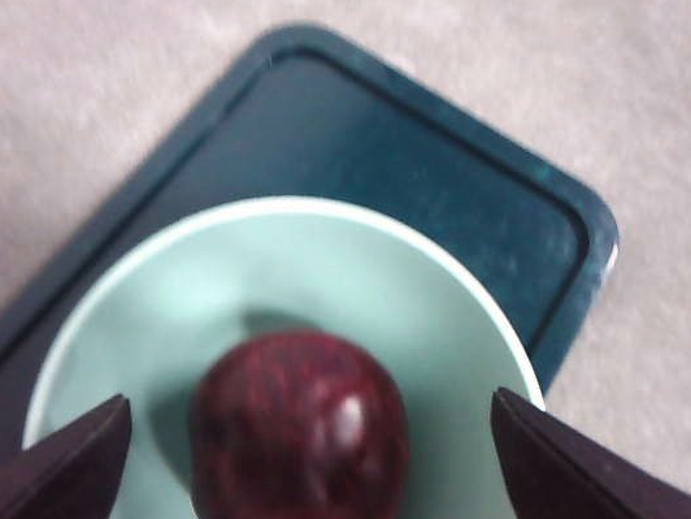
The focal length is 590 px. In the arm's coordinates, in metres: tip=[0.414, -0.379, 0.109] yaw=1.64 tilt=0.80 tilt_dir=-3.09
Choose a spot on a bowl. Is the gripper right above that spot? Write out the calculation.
Bowl: pixel (244, 268)
Spot straight below the gripper: (317, 424)
Gap right in the image ≈ -0.022 m
Gap up in the image ≈ 0.050 m
Image right, in the arm's axes = (cos(yaw), sin(yaw)) = (cos(1.64), sin(1.64)) = (-0.069, 0.998)
Image up, in the arm's axes = (-sin(yaw), cos(yaw)) = (-0.998, -0.069)
Move = gap right × image right + gap up × image up = -0.022 × (-0.069, 0.998) + 0.050 × (-0.998, -0.069) = (-0.048, -0.025) m
Goal = tip + move = (0.414, -0.379) + (-0.048, -0.025) = (0.366, -0.404) m
Length of the move = √((-0.048)² + (-0.025)²) = 0.054 m
Lined up (within 0.02 m)? 0.054 ≥ 0.02, so no
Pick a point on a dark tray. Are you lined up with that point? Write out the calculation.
Dark tray: pixel (308, 116)
Spot straight below the gripper: (317, 424)
Gap right in the image ≈ -0.002 m
Gap up in the image ≈ 0.128 m
Image right, in the arm's axes = (cos(yaw), sin(yaw)) = (cos(1.64), sin(1.64)) = (-0.069, 0.998)
Image up, in the arm's axes = (-sin(yaw), cos(yaw)) = (-0.998, -0.069)
Move = gap right × image right + gap up × image up = -0.002 × (-0.069, 0.998) + 0.128 × (-0.998, -0.069) = (-0.128, -0.011) m
Goal = tip + move = (0.414, -0.379) + (-0.128, -0.011) = (0.286, -0.390) m
Length of the move = √((-0.128)² + (-0.011)²) = 0.128 m
Lined up (within 0.02 m)? 0.128 ≥ 0.02, so no
